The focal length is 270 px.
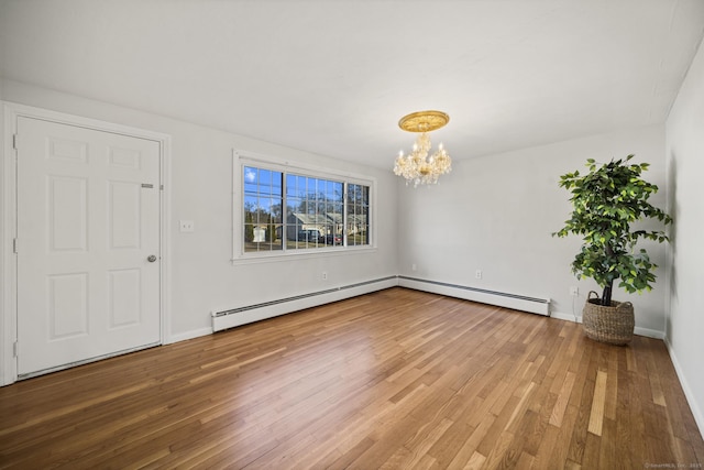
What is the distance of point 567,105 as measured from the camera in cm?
254

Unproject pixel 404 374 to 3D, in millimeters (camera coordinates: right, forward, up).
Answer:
(447, 2309, -1196)

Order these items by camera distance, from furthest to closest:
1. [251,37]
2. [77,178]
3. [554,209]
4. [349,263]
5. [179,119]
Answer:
[349,263] > [554,209] > [179,119] > [77,178] > [251,37]

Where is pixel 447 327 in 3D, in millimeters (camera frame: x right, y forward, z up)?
(1195, 3387, -1160)

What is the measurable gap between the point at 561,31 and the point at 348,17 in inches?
49.9

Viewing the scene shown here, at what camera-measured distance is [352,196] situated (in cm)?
506

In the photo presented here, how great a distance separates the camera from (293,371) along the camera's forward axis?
236 centimetres

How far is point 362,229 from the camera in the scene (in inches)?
207

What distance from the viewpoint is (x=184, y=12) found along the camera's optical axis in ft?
4.89

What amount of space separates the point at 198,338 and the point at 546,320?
14.3 feet

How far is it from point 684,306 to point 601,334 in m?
0.85

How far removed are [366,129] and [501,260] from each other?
2.95 meters

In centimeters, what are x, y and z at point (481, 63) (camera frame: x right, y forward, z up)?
(91, 190, 121)

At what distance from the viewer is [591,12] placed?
147 centimetres

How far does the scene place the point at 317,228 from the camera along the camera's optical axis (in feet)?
14.7

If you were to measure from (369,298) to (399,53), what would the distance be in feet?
12.4

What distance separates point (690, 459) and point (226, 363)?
10.4 ft

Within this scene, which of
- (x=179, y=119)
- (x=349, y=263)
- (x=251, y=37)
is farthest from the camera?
(x=349, y=263)

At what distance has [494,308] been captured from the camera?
164 inches

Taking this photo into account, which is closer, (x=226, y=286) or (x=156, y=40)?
(x=156, y=40)

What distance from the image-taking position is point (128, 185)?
2664mm

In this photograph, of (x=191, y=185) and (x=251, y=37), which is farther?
(x=191, y=185)

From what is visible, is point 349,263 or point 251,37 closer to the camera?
point 251,37
